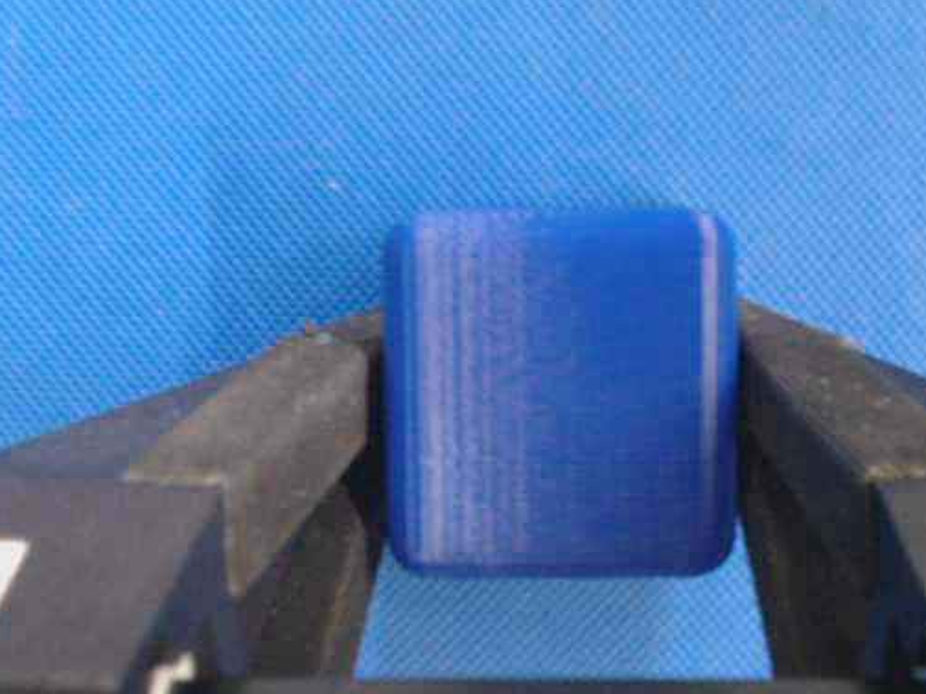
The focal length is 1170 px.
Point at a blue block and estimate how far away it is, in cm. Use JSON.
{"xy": [560, 391], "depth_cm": 12.9}
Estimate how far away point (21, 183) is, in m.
0.167
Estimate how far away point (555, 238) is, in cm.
12.9
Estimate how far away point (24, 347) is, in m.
0.169
